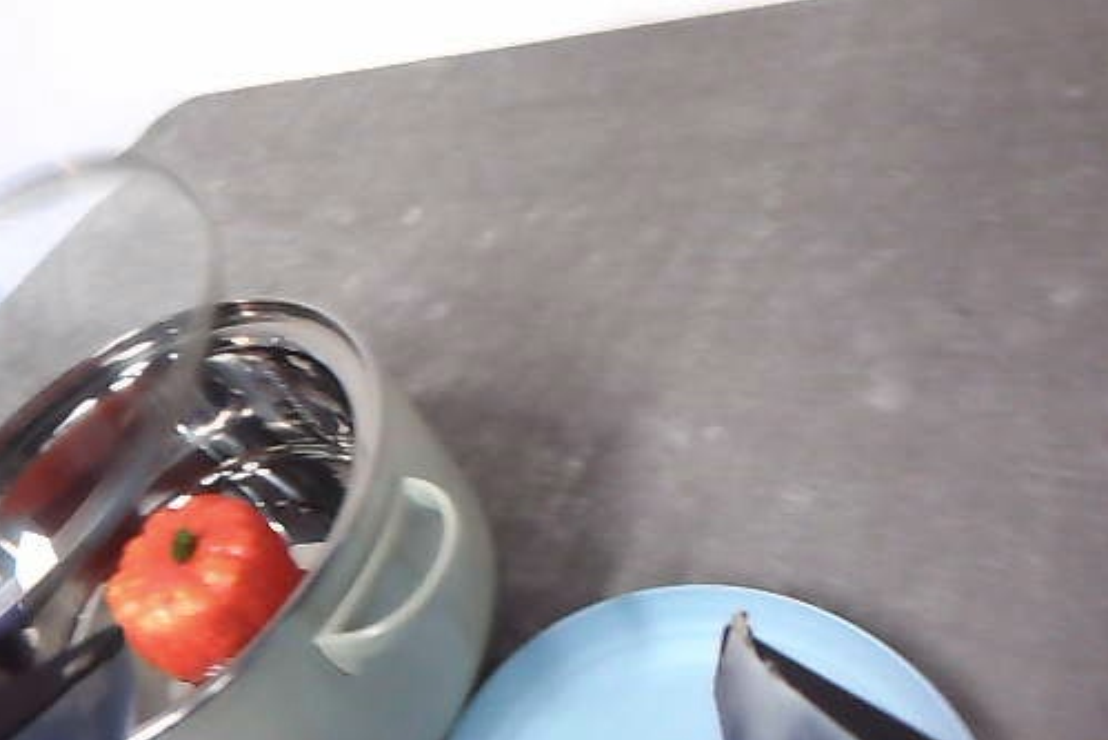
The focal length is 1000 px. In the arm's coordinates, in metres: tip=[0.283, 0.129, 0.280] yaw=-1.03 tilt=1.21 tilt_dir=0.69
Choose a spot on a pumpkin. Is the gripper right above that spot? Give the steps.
Pumpkin: at (205, 581)
Where the gripper would land: below the image
Error right in the image ≈ -0.156 m
Error up in the image ≈ 0.181 m
Image right, in the arm's axes = (cos(yaw), sin(yaw)) = (cos(-1.03), sin(-1.03)) = (0.515, -0.857)
Image up, in the arm's axes = (-sin(yaw), cos(yaw)) = (0.857, 0.515)
Move = error right * image right + error up * image up = -0.156 * (0.515, -0.857) + 0.181 * (0.857, 0.515) = (0.075, 0.227) m
Goal = tip + move = (0.283, 0.129) + (0.075, 0.227) = (0.358, 0.356) m
Distance to move = sqrt(0.075^2 + 0.227^2) = 0.239 m
Lined up (within 0.02 m)? 0.239 >= 0.02, so no
